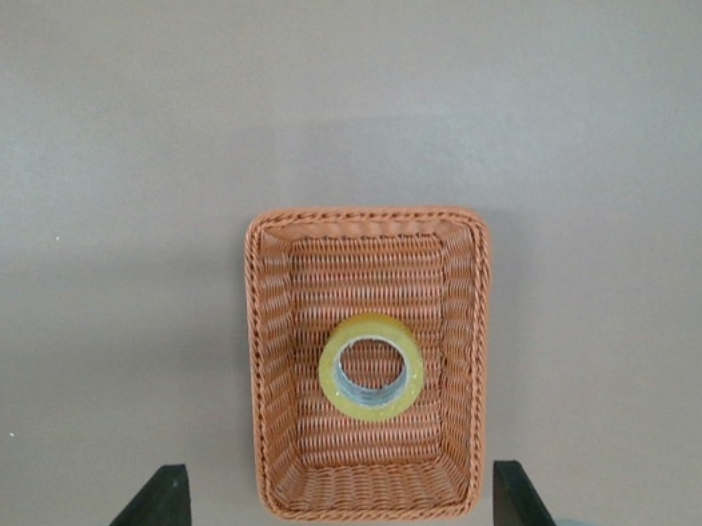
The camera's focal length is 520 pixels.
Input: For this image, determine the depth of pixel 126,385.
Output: 0.608 m
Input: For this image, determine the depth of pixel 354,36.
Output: 0.546 m
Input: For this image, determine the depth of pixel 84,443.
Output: 0.619 m
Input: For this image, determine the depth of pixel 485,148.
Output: 0.554 m
